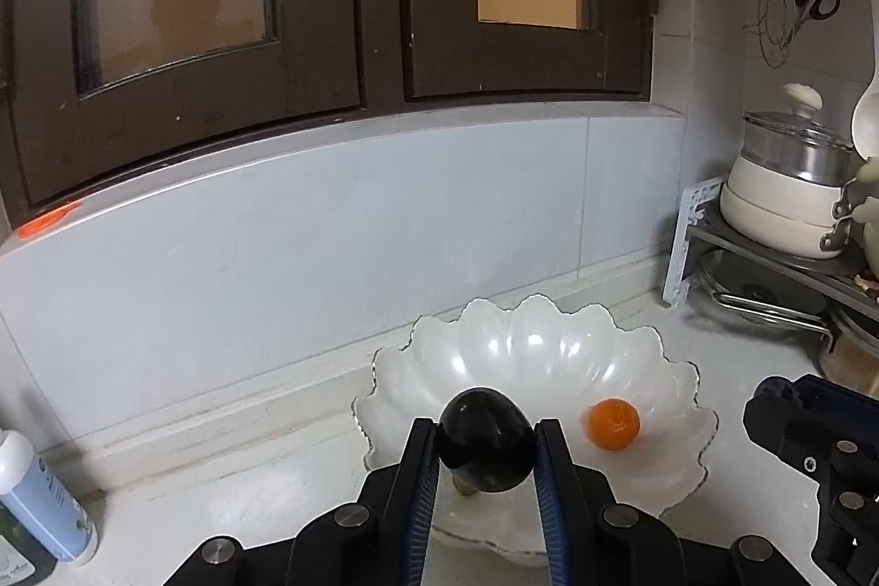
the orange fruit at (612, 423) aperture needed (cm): 4.7
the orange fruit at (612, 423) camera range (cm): 35.9
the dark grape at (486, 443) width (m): 0.025
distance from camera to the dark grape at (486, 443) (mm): 112
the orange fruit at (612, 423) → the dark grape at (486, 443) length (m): 0.275
